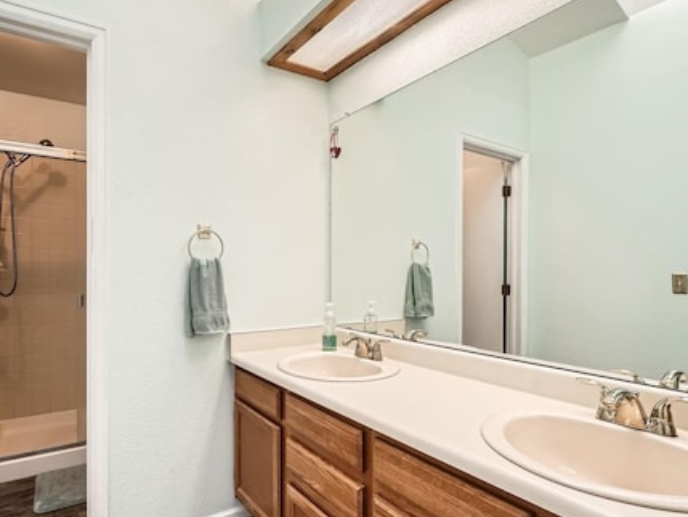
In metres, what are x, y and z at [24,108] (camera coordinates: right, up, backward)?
(-2.33, 1.09, -2.74)

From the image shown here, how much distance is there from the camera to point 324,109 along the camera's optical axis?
7.13 feet

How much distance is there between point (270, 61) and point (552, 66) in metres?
1.18

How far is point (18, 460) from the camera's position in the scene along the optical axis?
206 centimetres

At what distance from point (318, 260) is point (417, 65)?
99cm

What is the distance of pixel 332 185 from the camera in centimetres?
217

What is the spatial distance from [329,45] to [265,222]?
2.78 feet

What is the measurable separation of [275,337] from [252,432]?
0.44 meters

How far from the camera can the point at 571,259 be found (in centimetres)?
137

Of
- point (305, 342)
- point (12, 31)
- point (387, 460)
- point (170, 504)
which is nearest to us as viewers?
point (387, 460)

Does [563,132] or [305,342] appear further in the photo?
[305,342]

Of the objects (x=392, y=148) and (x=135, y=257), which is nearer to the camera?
(x=135, y=257)

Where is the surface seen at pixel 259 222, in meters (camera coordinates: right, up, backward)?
(-0.41, 0.17, -1.91)

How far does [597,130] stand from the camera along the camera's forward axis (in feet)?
4.28

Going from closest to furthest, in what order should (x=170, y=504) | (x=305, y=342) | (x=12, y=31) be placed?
(x=12, y=31) < (x=170, y=504) < (x=305, y=342)

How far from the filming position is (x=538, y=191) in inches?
56.2

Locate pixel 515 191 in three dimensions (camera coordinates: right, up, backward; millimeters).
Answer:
(573, 227, -1503)

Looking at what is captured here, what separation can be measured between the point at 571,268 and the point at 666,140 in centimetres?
41

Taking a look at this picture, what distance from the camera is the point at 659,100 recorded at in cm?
119

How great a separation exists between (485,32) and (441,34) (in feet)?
0.63

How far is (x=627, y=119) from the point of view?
1.24 metres

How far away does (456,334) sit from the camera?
5.44 feet

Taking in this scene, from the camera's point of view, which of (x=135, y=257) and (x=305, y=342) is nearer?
(x=135, y=257)
